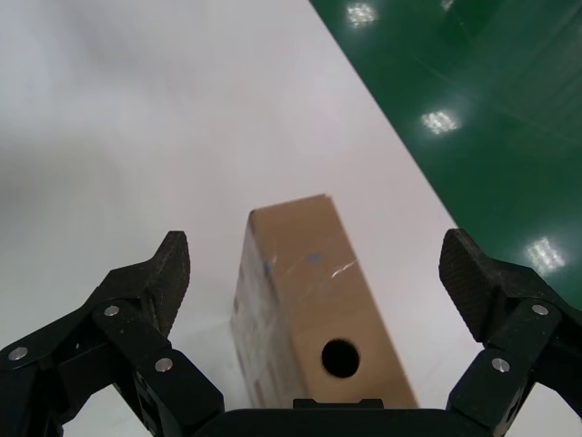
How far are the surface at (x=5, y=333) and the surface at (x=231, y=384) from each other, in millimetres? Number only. 231
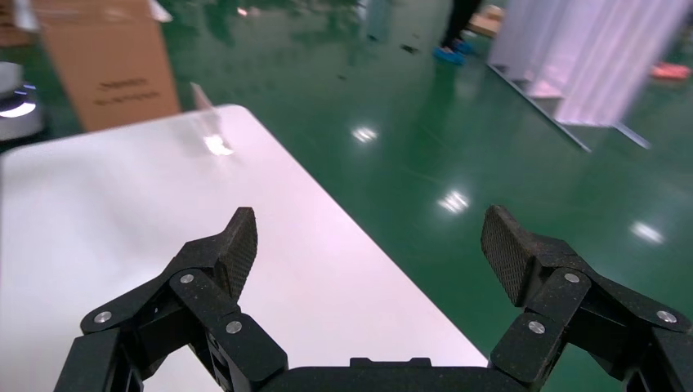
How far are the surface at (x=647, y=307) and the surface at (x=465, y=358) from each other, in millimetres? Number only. 496
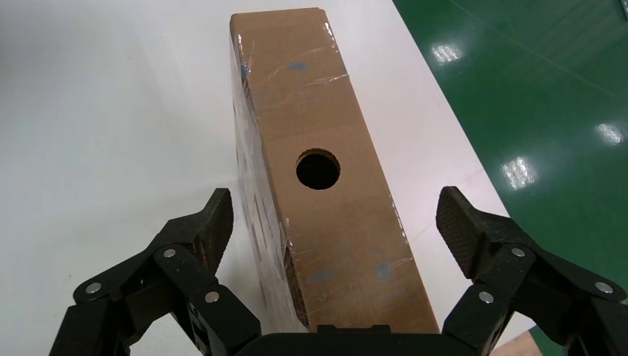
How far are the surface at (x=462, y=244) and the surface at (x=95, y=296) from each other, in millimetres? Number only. 123
